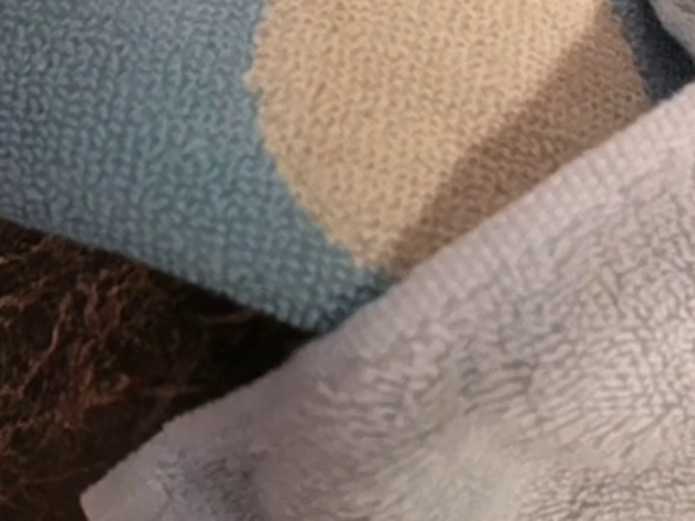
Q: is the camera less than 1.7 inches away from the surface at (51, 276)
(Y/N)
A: N
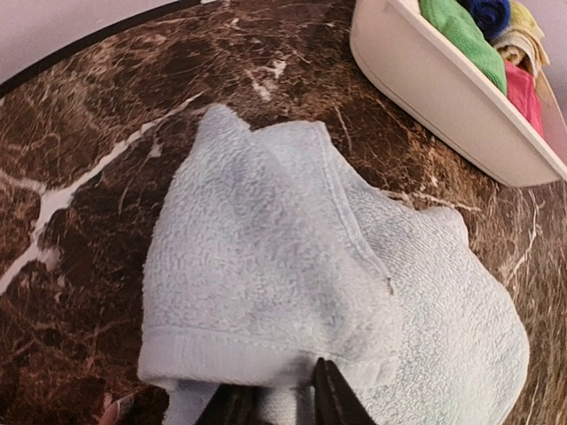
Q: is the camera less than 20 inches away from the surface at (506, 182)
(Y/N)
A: Y
